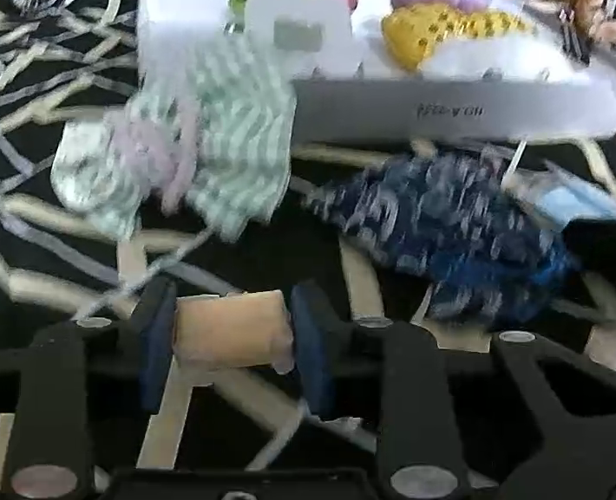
I need the actual distance from the surface at 566,34 to the surface at 416,273, not the on-screen one. In m, please.
Answer:
0.298 m
Which is at less depth: the surface at 187,119 or the surface at 560,164?
Answer:
the surface at 187,119
The surface at 416,273 — depth? In m, please.
Answer:
0.217 m
What's the camera's distance to the surface at 127,360? In m, please.
Answer:
0.099 m
